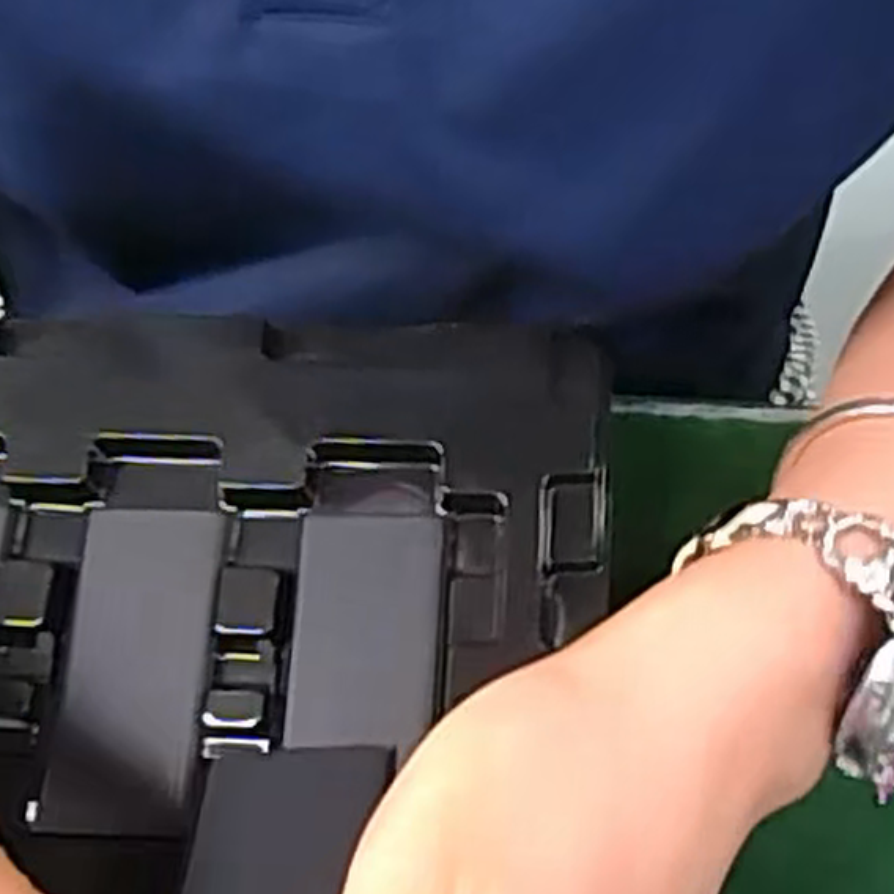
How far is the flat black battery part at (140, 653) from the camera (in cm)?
28.2
